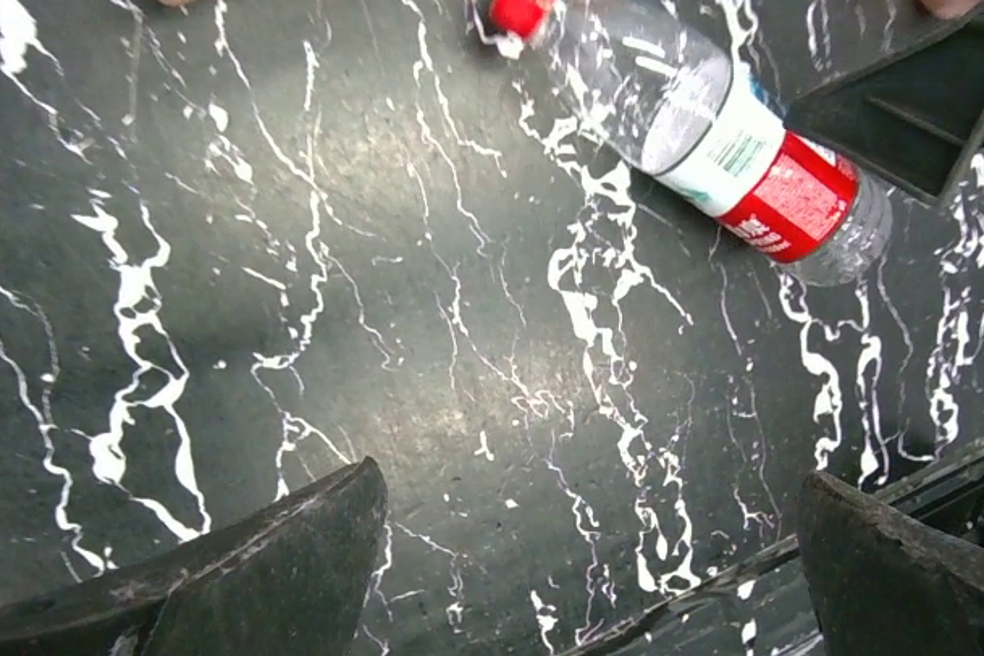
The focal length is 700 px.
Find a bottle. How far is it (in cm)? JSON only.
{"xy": [651, 84], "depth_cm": 32.4}
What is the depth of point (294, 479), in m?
0.32
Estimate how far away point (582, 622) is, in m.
0.40
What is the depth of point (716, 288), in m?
0.40
